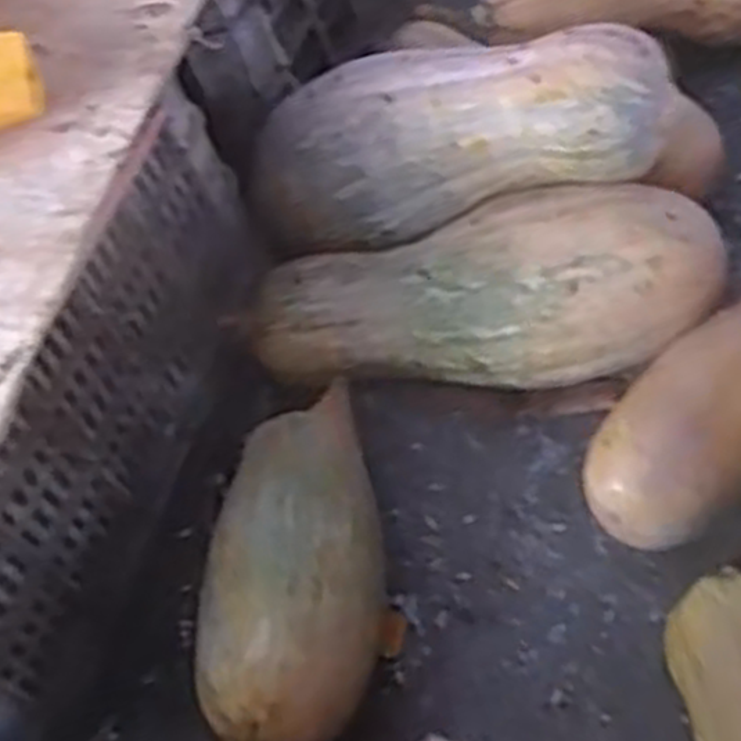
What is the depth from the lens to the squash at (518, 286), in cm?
87.5
